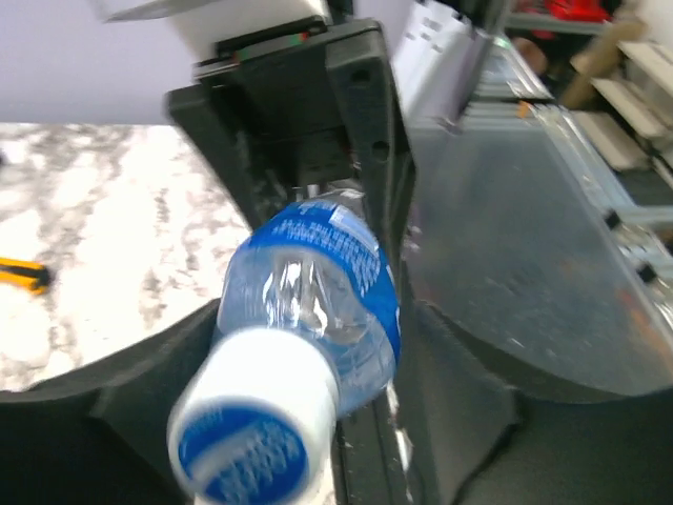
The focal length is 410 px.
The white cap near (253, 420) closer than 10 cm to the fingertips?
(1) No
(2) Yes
2
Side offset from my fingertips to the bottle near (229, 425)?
left: 1.6 cm
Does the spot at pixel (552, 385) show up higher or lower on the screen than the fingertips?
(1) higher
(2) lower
2
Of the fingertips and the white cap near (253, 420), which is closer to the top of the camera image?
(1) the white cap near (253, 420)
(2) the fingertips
2
